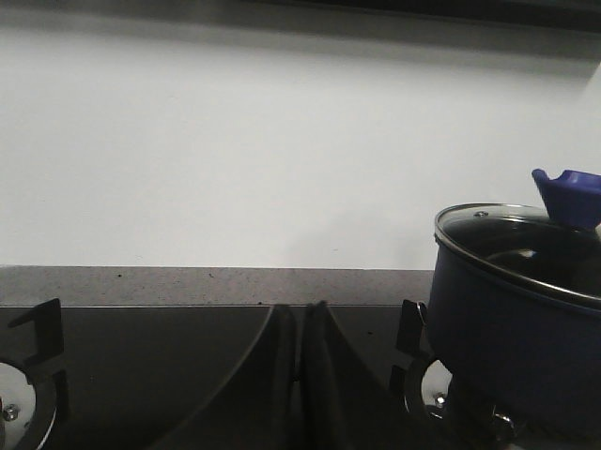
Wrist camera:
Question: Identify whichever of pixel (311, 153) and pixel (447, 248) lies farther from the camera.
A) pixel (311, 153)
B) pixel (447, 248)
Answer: A

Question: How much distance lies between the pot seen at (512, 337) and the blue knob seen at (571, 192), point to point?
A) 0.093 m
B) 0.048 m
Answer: A

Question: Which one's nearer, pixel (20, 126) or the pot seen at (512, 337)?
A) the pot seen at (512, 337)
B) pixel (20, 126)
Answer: A

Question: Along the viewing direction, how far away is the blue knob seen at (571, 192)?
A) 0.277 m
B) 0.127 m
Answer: A

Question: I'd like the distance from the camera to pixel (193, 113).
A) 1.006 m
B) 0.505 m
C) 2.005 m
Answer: B

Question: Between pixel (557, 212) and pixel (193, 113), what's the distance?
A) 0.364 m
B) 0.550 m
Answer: A

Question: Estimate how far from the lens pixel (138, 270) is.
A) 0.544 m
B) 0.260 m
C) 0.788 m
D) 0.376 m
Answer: A

